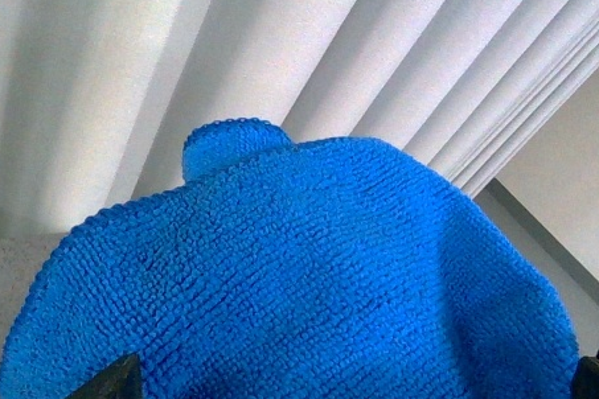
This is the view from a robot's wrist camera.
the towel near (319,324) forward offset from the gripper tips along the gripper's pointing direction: 0.6 inches
